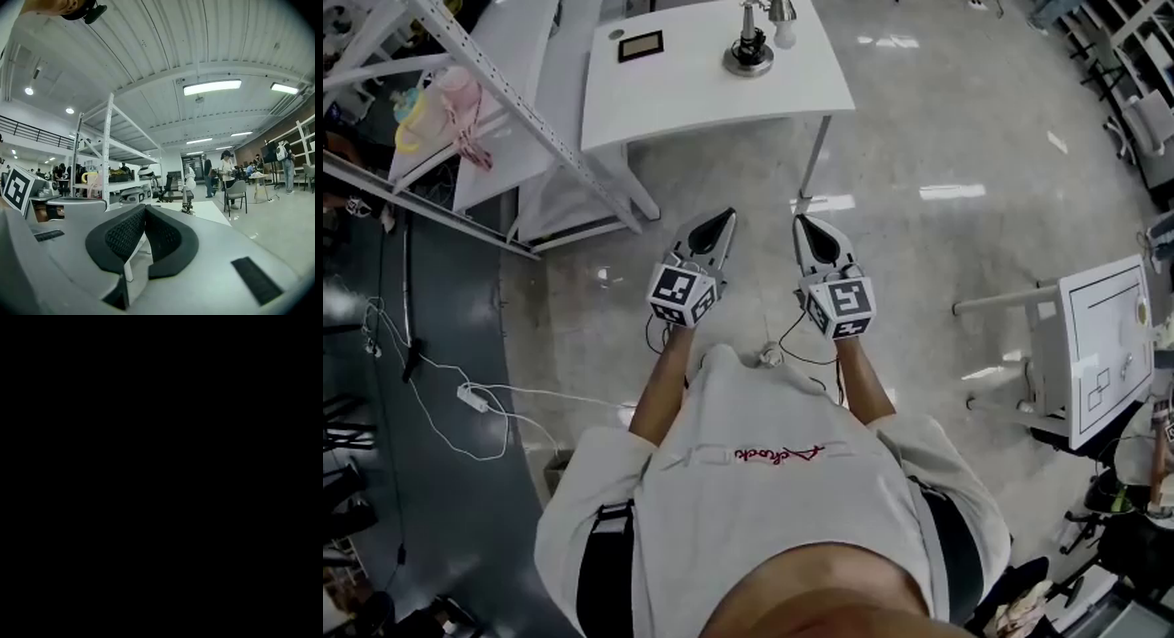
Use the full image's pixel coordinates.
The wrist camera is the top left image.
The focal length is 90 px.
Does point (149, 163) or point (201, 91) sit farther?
point (149, 163)

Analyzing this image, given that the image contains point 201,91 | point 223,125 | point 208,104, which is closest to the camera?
point 201,91

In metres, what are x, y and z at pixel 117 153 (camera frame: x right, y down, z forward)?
(-0.560, -0.057, 1.235)

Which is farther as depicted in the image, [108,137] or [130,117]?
[130,117]

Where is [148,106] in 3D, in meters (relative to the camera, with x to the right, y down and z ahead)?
(-0.220, -1.378, 2.320)

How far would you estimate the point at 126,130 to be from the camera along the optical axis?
4.710 feet

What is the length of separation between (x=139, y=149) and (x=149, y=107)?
3.907 feet

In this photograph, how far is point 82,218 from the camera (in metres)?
0.10

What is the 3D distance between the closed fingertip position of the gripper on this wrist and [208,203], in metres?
1.05

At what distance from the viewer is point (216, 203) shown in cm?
261.1

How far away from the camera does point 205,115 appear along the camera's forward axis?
288.8cm

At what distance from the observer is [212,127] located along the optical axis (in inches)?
149.45

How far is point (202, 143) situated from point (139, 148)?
429.9 cm

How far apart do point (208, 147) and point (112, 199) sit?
561.3 centimetres

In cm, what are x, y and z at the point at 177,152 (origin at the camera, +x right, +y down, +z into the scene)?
(119.0, -31.9, 566.6)

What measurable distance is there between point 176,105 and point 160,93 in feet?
2.10

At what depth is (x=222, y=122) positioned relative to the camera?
3.38m

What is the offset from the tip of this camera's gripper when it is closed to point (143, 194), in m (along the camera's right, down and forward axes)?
(-0.238, 0.654, 1.595)

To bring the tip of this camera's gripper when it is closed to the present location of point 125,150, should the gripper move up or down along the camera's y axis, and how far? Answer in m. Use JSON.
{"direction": "up", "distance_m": 0.137}

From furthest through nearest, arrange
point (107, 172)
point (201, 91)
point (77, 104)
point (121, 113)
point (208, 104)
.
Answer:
point (208, 104) > point (77, 104) > point (201, 91) > point (121, 113) > point (107, 172)

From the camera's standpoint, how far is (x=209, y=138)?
4.08m

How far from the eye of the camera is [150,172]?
5.809 feet

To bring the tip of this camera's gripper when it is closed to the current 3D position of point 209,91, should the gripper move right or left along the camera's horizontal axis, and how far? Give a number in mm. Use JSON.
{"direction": "right", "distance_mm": 1339}

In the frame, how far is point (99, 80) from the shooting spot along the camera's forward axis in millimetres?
1283

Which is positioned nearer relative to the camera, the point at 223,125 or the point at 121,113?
the point at 121,113

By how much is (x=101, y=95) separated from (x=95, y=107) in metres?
1.29

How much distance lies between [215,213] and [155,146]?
79.45 inches
